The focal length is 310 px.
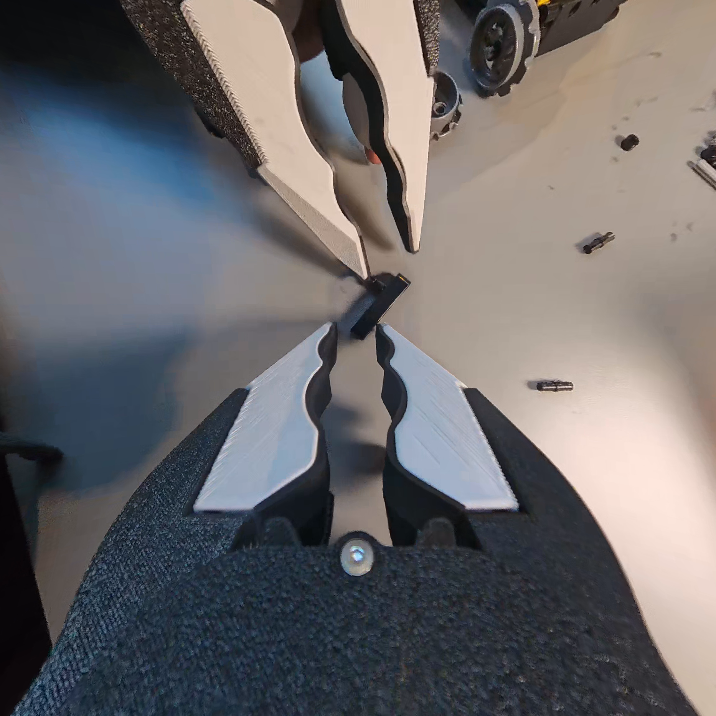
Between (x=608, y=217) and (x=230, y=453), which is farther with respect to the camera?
(x=608, y=217)

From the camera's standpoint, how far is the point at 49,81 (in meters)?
0.167

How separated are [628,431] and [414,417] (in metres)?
0.145

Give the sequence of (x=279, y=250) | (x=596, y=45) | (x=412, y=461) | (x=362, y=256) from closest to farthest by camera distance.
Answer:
(x=412, y=461) < (x=362, y=256) < (x=279, y=250) < (x=596, y=45)

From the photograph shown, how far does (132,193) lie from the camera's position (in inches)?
6.39

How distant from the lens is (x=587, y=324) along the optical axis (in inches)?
6.44

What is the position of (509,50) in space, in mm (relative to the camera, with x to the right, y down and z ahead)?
(75, -152, 152)

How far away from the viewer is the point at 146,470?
0.147m

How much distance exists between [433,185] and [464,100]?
56 mm

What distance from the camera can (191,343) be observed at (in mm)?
155

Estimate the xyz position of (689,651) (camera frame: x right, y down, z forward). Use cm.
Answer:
(15.8, 14.0, 14.6)

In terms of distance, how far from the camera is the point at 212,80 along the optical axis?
9.3 cm

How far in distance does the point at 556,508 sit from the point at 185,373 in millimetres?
157

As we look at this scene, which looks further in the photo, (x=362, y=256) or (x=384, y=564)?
(x=362, y=256)

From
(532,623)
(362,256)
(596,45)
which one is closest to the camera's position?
(532,623)

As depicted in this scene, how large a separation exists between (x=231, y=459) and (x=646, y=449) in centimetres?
19.7

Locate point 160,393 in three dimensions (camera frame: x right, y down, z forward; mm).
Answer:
(-96, 17, 152)

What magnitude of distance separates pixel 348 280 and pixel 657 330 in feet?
0.549

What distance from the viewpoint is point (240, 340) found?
0.512ft

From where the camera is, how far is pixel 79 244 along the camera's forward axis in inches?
6.23

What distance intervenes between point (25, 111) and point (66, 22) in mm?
57

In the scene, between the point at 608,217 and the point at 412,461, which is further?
the point at 608,217

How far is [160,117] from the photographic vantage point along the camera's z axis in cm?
16.8
